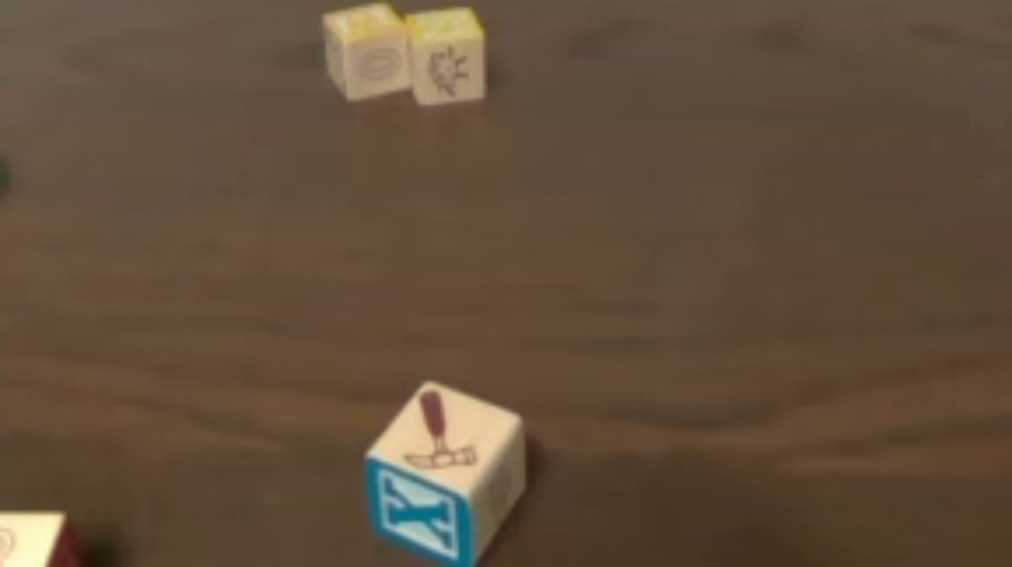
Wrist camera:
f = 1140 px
The width of the block at <446, 460> is 4 centimetres.
The estimated depth of the block at <446, 460> from the camera is 28 centimetres.
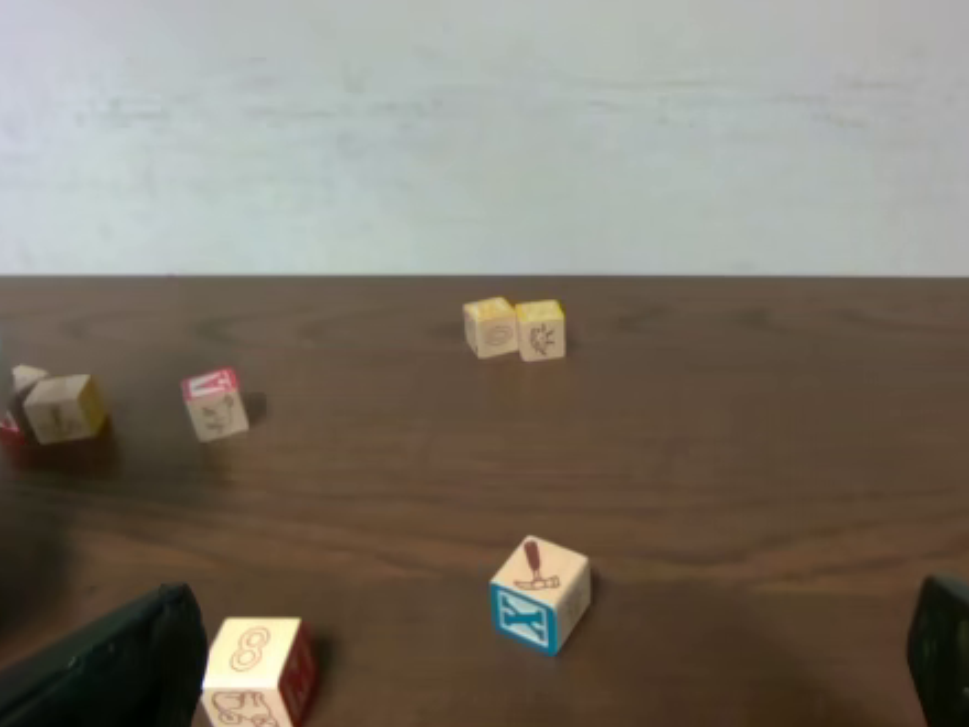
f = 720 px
The estimated depth of the block at <540, 584> from the camera is 28 centimetres.
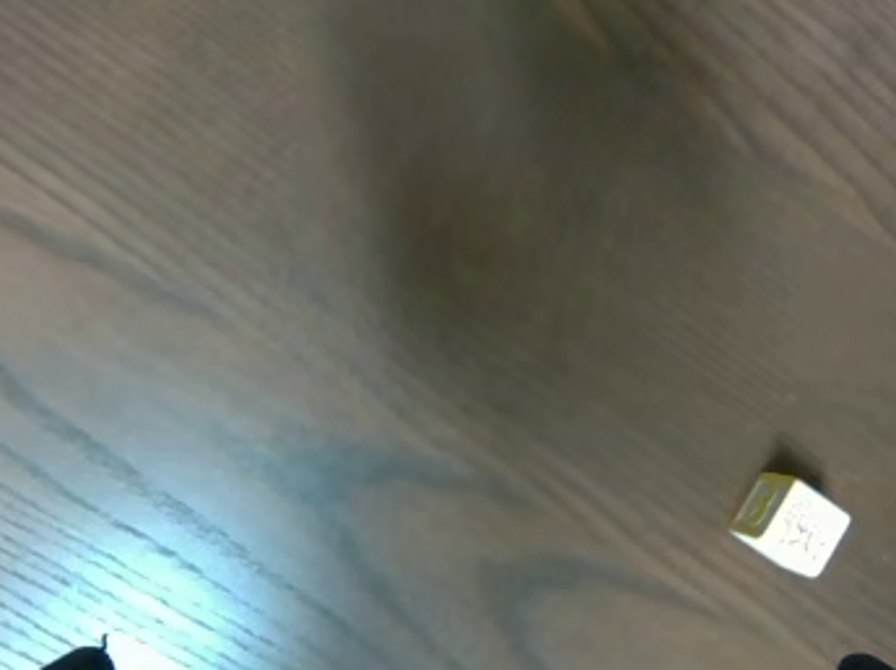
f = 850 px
The estimated depth of the block at <788, 523> from the camera is 34 centimetres.
